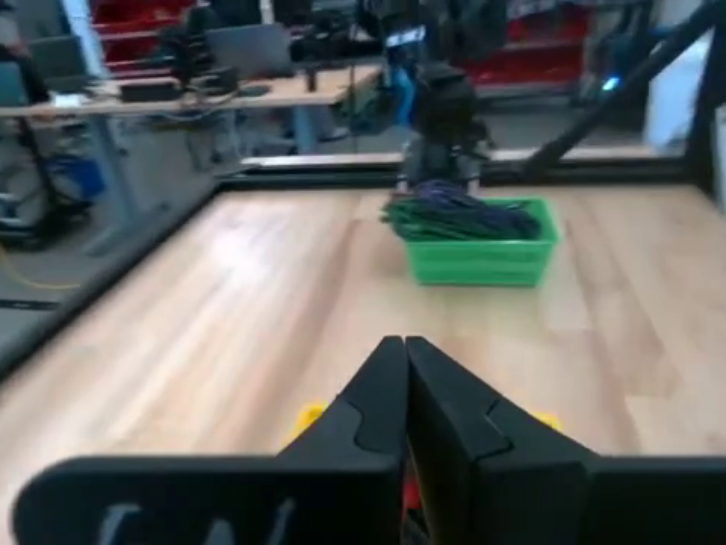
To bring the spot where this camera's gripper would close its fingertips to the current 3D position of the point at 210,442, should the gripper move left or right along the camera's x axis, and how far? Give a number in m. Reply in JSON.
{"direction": "left", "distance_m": 0.123}

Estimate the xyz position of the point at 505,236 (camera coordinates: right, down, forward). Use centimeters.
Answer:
(14.8, -3.7, 50.9)

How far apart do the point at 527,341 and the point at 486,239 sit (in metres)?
0.122

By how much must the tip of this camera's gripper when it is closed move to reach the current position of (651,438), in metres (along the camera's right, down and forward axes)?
(0.186, 0.093, 0.221)

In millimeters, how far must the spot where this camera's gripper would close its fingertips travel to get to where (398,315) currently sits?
373

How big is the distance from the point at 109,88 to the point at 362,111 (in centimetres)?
125.5

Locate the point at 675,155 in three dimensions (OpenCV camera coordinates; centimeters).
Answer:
(47.5, -17.8, 74.1)

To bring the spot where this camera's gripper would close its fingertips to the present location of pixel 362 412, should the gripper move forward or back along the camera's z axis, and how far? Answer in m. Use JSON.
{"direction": "back", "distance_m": 0.039}

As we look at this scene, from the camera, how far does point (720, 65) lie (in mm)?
619

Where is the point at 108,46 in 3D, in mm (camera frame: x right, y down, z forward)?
(-2327, -2064, 4448)

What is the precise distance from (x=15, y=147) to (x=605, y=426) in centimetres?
320.1

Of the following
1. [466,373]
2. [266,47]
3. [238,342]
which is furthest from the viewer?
[266,47]

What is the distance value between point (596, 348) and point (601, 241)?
205 millimetres

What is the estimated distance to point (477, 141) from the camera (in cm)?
79.8

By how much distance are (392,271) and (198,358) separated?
0.227m

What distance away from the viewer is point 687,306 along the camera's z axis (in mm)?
452

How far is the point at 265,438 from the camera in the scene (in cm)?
36.2

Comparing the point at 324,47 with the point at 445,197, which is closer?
the point at 445,197

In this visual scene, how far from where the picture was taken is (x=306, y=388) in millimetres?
403

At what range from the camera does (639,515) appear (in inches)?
1.40

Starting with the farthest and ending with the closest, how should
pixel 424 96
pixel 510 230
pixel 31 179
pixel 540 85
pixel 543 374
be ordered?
pixel 540 85, pixel 31 179, pixel 424 96, pixel 510 230, pixel 543 374

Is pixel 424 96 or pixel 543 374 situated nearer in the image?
pixel 543 374

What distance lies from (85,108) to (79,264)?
2.820 feet

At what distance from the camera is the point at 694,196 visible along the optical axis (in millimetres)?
658

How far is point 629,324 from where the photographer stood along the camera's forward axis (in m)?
0.435

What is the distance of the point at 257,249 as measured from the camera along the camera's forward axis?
638 millimetres

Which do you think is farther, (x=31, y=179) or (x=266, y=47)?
(x=31, y=179)
